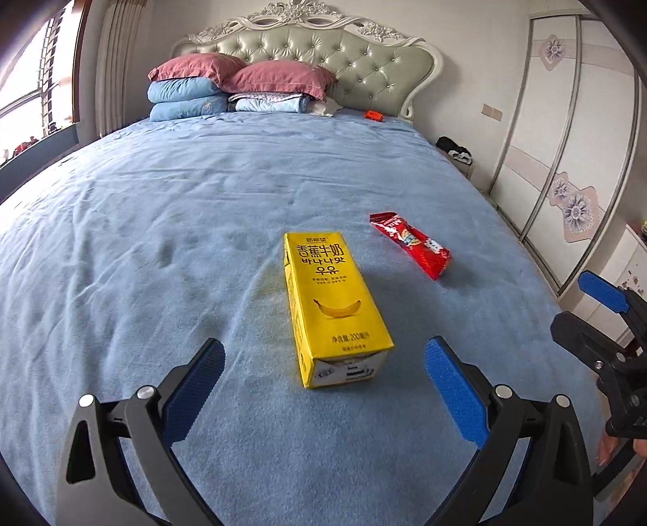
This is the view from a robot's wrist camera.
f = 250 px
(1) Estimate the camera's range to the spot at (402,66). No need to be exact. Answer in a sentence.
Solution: In camera coordinates, the spot at (402,66) has a depth of 121 centimetres.
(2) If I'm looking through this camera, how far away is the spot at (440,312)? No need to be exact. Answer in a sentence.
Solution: The camera depth at the spot at (440,312) is 21 centimetres.
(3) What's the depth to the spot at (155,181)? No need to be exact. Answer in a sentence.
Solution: The picture puts the spot at (155,181) at a depth of 37 centimetres.
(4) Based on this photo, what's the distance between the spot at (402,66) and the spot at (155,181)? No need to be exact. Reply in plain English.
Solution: Straight-line distance, the spot at (402,66) to the spot at (155,181): 171 centimetres.
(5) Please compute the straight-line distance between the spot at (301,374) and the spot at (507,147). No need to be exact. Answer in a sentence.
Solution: The distance separating the spot at (301,374) and the spot at (507,147) is roughly 230 centimetres.
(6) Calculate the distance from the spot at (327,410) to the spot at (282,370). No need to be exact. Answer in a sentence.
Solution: distance from the spot at (327,410) to the spot at (282,370) is roughly 4 centimetres
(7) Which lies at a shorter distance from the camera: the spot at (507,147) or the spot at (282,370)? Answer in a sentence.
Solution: Comparing how far the spot at (507,147) and the spot at (282,370) are from the camera, the nearer is the spot at (282,370).
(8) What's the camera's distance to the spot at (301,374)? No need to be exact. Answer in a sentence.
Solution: The distance between the camera and the spot at (301,374) comes out to 15 centimetres.
